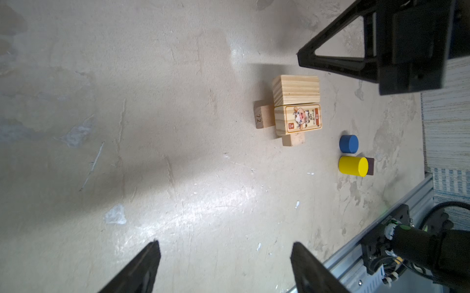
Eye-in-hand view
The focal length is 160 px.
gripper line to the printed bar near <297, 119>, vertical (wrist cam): Up 0.027 metres.
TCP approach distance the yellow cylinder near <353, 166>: 0.158 metres.
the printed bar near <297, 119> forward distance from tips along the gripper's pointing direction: 0.109 metres.
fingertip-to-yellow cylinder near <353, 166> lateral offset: Right 0.211 metres.
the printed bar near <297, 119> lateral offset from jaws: Right 0.081 metres.
